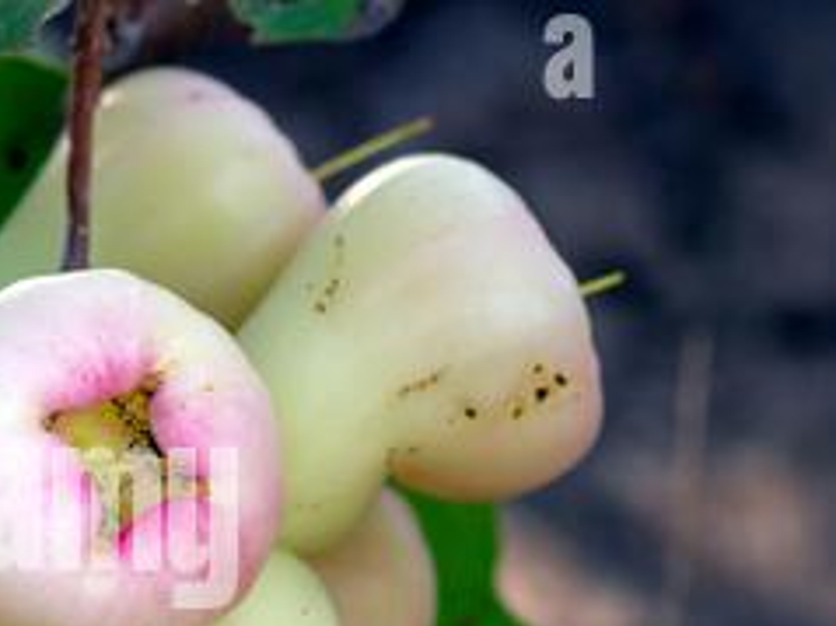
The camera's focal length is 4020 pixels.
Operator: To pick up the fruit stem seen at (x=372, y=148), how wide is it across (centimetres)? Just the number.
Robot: 0.2
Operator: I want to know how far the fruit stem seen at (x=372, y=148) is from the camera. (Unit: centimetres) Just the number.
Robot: 51.5
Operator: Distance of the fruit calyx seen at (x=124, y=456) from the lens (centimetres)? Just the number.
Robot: 45.1
